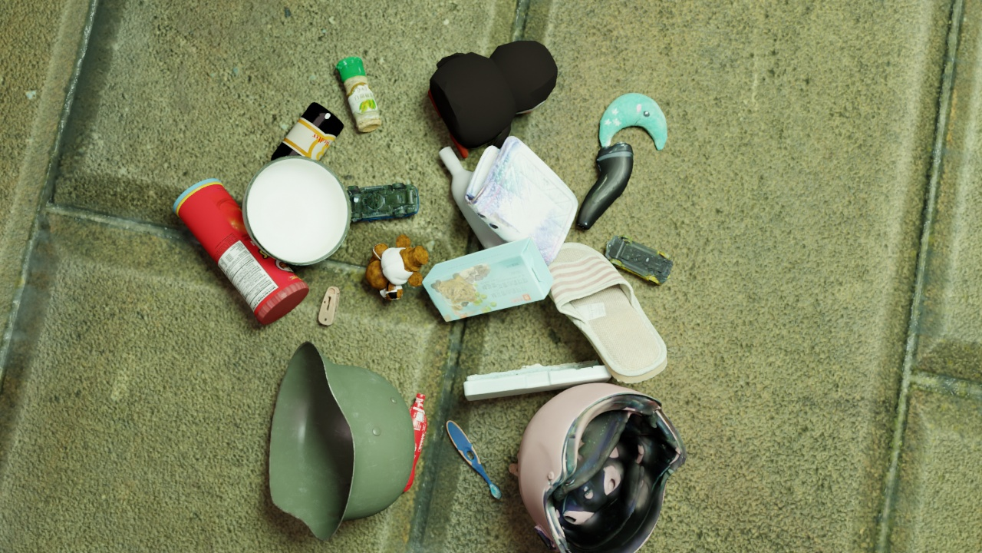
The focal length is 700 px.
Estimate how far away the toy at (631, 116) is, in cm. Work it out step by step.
Opposite edges: (599, 124), (666, 123)
Real span ≈ 10.3 cm
Span in the image = √((666 - 599)² + (124 - 123)²) = 67 px
Depth = focal length × real span / span in the image = 700 × 10.3 / 67 = 107.6 cm
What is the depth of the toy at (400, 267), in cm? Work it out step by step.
Opposite edges: (399, 235), (399, 298)
Real span ≈ 9.1 cm
Span in the image = 298 - 235 = 63 px
Depth = focal length × real span / span in the image = 700 × 9.1 / 63 = 101.1 cm
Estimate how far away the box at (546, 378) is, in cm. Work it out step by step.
Opposite edges: (463, 387), (606, 369)
Real span ≈ 20.2 cm
Span in the image = √((606 - 463)² + (387 - 369)²) = 144 px
Depth = focal length × real span / span in the image = 700 × 20.2 / 144 = 98.2 cm
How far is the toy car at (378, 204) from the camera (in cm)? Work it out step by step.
Opposite edges: (350, 204), (418, 199)
Real span ≈ 10.2 cm
Span in the image = √((418 - 350)² + (204 - 199)²) = 68 px
Depth = focal length × real span / span in the image = 700 × 10.2 / 68 = 105.0 cm
